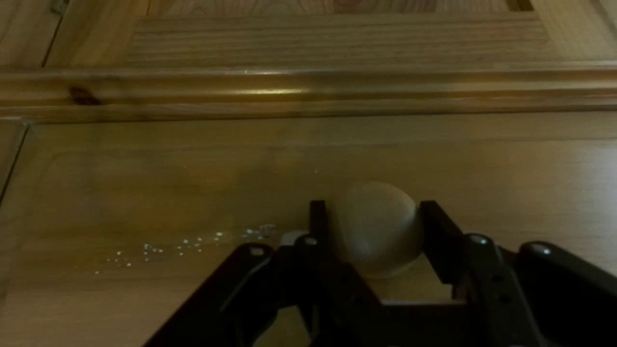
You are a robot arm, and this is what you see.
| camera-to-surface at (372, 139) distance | 0.205 m. |
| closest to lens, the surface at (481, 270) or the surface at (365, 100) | The surface at (481, 270). |
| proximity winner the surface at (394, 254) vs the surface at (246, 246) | The surface at (246, 246). |
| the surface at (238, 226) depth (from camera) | 0.178 m. |
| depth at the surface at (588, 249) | 0.174 m. |
